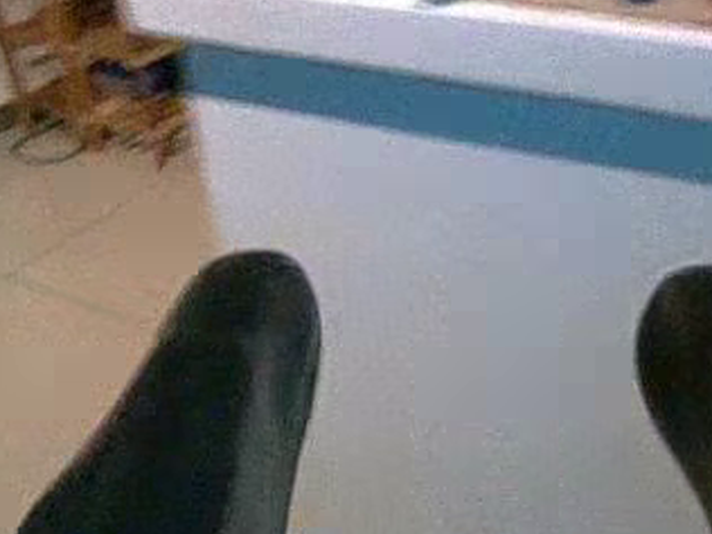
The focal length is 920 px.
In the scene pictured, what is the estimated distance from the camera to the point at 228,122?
0.548 m

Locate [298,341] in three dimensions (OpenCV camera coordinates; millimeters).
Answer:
(-6, 8, 95)

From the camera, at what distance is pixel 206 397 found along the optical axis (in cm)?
7.1

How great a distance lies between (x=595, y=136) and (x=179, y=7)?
23.6cm

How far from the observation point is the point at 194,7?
0.492 m

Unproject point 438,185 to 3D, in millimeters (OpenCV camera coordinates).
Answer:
(45, -43, 484)

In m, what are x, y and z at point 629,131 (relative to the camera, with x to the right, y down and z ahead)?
(0.125, -0.061, 0.405)

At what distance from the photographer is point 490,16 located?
40.1 centimetres

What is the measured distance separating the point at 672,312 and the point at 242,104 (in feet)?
1.505

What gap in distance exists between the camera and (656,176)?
0.410m

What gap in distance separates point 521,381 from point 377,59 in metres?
0.204

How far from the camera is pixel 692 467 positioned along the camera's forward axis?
93 millimetres

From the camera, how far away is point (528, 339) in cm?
50.6

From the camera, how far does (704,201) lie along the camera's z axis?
403 millimetres

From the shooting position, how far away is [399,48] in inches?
17.07
